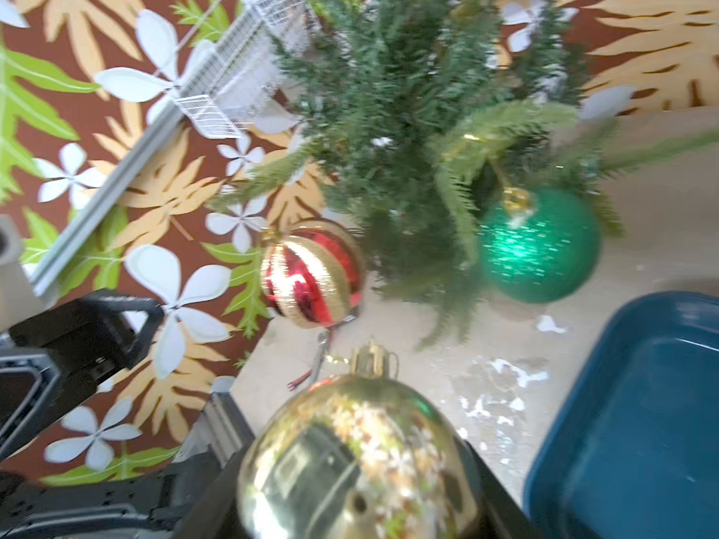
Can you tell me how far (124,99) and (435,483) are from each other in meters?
0.762

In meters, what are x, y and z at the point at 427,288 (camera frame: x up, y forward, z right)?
(-0.014, 0.269, 0.055)

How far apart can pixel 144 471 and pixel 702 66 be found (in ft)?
3.809

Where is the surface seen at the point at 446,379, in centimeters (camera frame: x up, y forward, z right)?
(-14.0, 45.2, 11.9)

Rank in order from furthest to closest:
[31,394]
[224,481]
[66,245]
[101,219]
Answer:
1. [101,219]
2. [66,245]
3. [31,394]
4. [224,481]

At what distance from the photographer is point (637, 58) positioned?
1.451 feet

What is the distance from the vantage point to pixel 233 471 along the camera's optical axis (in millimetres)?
79

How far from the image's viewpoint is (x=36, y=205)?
0.542m

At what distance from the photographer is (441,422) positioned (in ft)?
0.239

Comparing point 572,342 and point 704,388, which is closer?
point 704,388

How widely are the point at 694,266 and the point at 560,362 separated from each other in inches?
6.29

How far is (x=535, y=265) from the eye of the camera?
15.9cm

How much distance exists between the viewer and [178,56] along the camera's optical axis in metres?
0.632

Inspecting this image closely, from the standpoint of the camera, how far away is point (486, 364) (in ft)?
1.407

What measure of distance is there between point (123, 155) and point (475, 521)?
750 millimetres

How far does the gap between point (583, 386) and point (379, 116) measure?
283 mm

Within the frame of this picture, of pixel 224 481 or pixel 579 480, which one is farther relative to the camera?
pixel 579 480

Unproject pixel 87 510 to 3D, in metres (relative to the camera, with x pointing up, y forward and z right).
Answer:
(-0.295, 0.420, -0.357)

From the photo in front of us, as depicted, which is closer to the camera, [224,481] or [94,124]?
[224,481]

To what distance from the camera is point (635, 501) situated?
287 mm

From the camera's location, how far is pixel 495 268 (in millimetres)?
171

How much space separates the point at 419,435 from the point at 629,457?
356mm

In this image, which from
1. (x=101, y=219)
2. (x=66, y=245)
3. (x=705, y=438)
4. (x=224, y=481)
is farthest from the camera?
(x=101, y=219)
